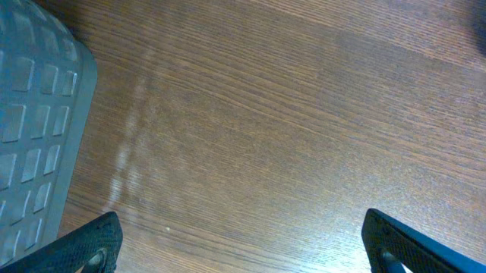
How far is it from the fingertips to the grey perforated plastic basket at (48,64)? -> roughly 0.191 m
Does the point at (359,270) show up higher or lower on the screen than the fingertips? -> lower
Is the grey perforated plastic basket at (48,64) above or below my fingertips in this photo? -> above
